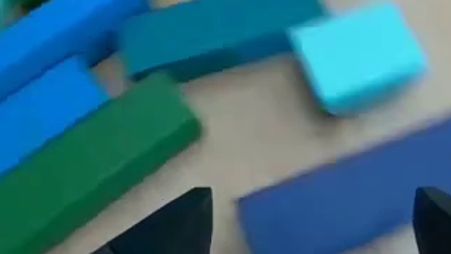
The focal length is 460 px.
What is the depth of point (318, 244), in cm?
12.6
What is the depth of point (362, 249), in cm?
13.7
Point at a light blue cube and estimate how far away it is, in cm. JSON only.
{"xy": [360, 54], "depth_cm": 14.5}
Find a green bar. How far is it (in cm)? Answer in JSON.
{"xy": [46, 199], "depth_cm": 13.6}
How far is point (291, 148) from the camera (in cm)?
15.2
